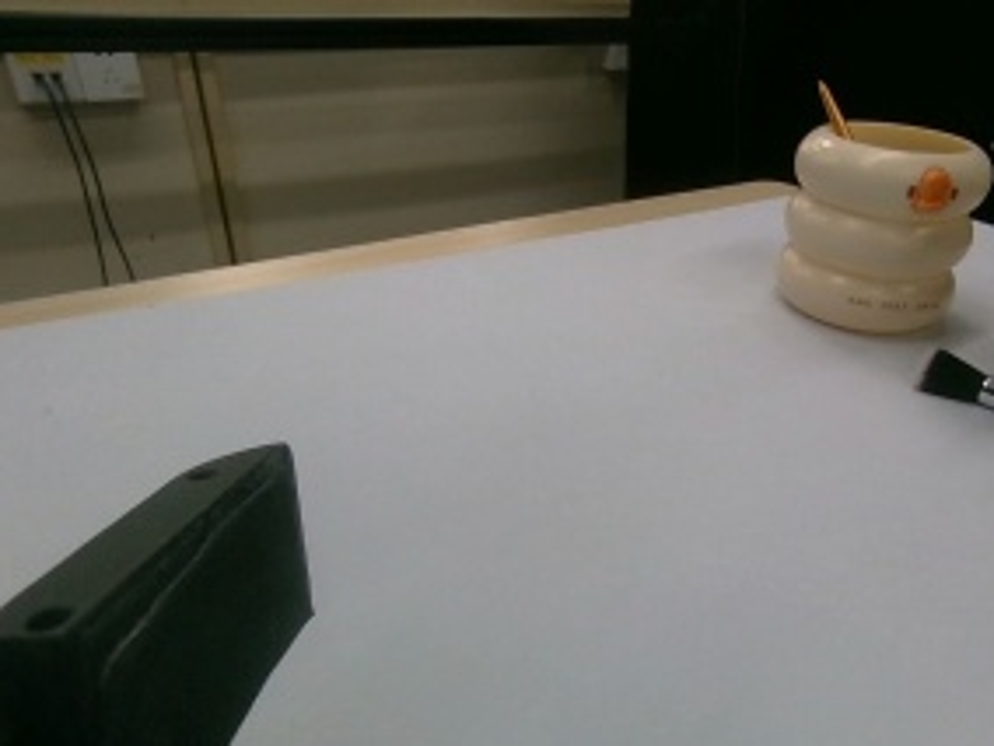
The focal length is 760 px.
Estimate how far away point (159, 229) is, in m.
1.355
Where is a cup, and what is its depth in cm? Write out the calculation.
Position in the image: (894, 183)
Endpoints: (785, 210), (972, 243)
Size in pixels = √((972 − 785)² + (243 − 210)²) = 190 px
Physical size ≈ 10.0 cm
Distance from the camera = focal length × physical size / size in pixels = 760 × 10.0 / 190 = 40.0 cm
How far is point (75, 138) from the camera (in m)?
1.215
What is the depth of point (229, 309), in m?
0.408
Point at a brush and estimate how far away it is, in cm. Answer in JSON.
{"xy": [950, 380], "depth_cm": 36.8}
